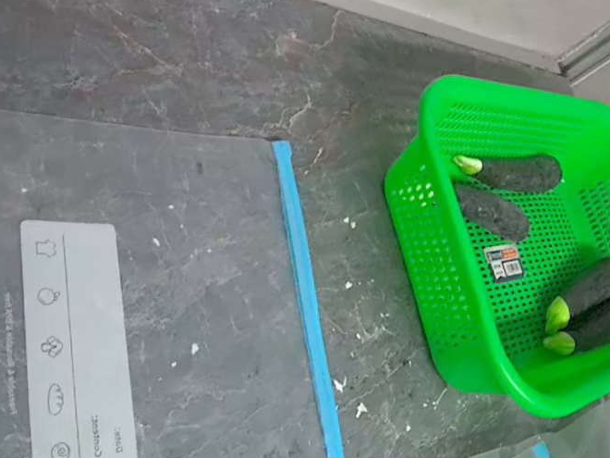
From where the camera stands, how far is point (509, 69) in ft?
2.538

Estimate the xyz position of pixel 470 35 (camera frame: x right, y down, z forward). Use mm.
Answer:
(211, -226, 752)

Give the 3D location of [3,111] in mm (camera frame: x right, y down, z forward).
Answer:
(-176, -66, 399)

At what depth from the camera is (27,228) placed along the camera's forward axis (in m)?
0.381

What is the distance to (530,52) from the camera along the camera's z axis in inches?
33.19

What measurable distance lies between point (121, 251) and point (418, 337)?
0.246m

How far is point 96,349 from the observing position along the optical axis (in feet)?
1.237

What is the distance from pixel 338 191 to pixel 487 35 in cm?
40.0

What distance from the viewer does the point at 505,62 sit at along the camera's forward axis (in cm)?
77.9

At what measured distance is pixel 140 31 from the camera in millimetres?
475

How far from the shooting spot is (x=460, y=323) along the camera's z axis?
0.462 m

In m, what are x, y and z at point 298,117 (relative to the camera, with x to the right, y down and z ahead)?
(-0.001, -0.088, 0.529)

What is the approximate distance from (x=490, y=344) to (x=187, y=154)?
0.812 ft

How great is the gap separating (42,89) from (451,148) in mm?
352

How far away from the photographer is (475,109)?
538mm

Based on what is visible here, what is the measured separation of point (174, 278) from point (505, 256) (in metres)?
0.343

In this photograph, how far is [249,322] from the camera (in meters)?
0.434

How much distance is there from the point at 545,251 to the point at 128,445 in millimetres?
472
